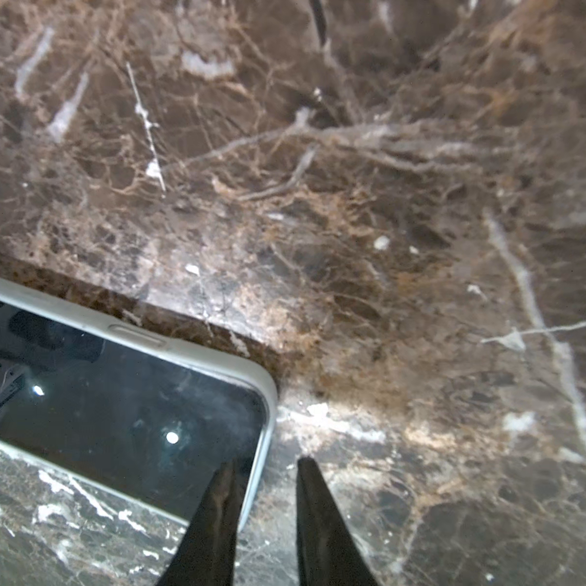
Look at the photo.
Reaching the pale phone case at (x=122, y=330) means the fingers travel 2.0 inches to the left, 0.9 inches up and 1.5 inches forward.
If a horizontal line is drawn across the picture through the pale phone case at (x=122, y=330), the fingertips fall below it.
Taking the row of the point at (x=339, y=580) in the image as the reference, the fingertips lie above it.
